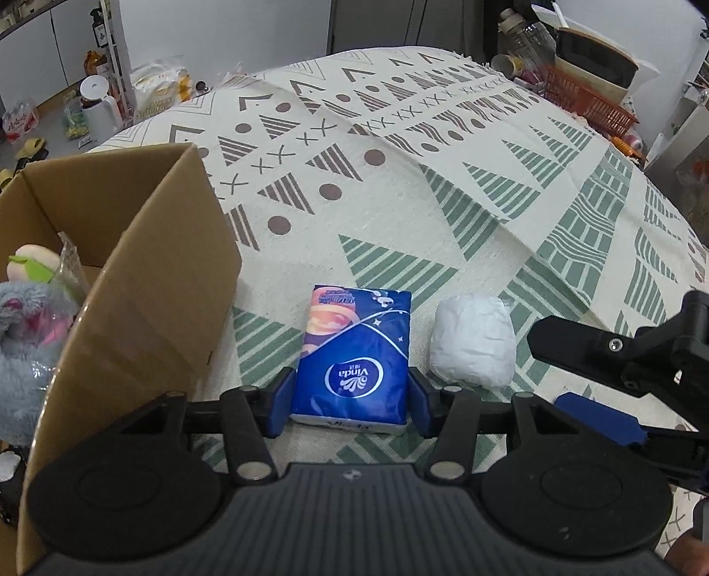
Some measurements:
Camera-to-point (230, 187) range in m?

0.236

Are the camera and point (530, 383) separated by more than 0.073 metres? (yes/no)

Yes

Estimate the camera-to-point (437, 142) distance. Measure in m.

0.288

